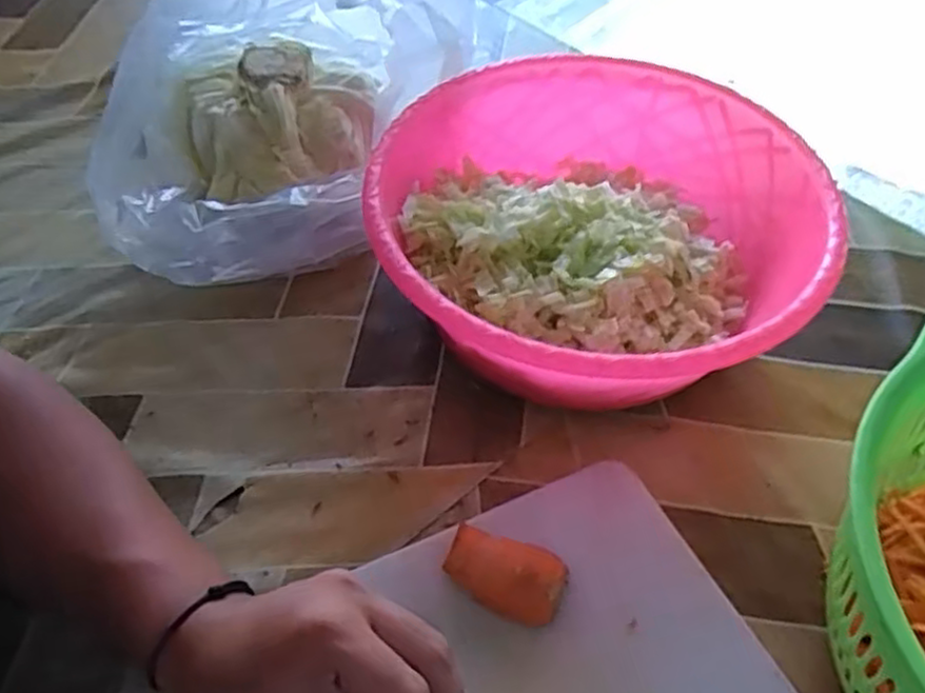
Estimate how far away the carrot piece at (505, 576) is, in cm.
34.0
